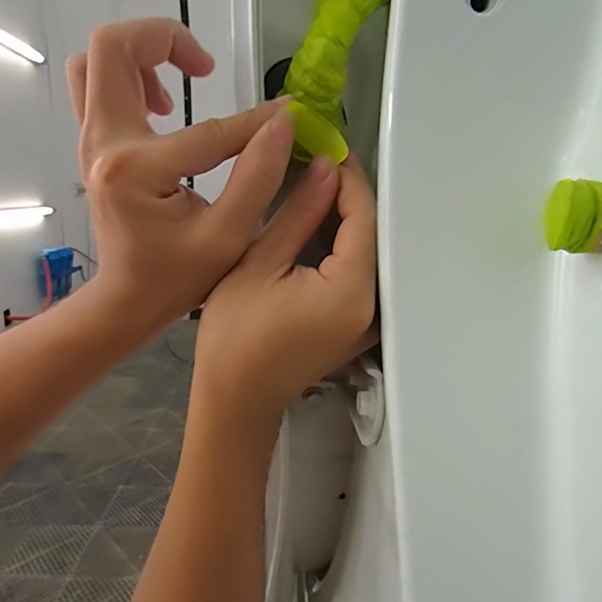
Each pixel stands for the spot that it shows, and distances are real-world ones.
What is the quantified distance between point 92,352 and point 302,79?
0.169 m

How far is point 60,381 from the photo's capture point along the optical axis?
22.0cm

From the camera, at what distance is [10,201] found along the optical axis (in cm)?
207.7

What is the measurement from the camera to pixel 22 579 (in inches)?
48.35

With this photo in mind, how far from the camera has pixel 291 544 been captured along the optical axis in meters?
0.352

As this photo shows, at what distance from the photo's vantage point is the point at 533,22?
0.171 metres

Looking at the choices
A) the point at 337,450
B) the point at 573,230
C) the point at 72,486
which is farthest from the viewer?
the point at 72,486

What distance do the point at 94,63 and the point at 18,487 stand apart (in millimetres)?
1931

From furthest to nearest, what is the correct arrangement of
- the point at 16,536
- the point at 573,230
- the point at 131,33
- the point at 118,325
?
1. the point at 16,536
2. the point at 118,325
3. the point at 131,33
4. the point at 573,230

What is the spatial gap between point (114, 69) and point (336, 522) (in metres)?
0.330

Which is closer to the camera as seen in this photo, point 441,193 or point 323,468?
point 441,193

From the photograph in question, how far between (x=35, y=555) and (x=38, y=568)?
6.8cm

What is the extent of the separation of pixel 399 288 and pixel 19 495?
6.276 feet

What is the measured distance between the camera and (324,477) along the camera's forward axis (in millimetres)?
339

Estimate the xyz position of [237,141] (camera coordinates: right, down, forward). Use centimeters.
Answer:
(-2.8, -7.0, 19.5)

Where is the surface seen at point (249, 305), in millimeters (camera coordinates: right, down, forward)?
(-23, 2, 198)

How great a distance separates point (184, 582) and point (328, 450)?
0.136 meters

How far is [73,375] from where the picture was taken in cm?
22.2

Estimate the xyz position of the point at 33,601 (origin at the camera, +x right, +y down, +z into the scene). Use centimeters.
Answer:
(-71.3, 80.0, 116.6)

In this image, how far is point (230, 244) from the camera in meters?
0.199

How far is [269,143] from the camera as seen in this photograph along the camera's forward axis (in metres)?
0.195

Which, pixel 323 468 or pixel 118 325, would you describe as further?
pixel 323 468
